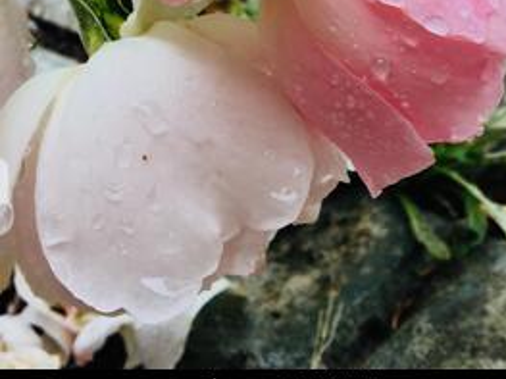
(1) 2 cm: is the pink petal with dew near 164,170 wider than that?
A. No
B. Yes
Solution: B. Yes
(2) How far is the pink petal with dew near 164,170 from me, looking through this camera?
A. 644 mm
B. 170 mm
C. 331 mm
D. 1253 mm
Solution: C. 331 mm
